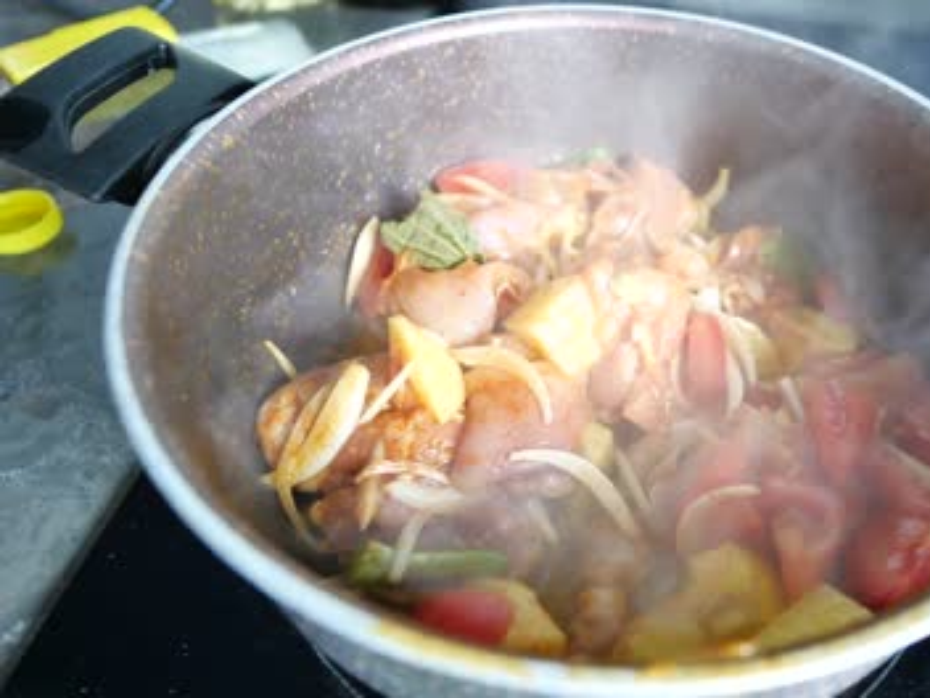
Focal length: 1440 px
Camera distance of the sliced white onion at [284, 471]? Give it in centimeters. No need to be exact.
It's about 37 centimeters away.
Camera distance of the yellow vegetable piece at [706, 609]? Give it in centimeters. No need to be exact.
It's about 33 centimeters away.
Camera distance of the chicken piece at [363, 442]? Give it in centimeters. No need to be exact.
It's about 38 centimeters away.
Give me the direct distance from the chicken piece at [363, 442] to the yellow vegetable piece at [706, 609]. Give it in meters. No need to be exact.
0.10 meters
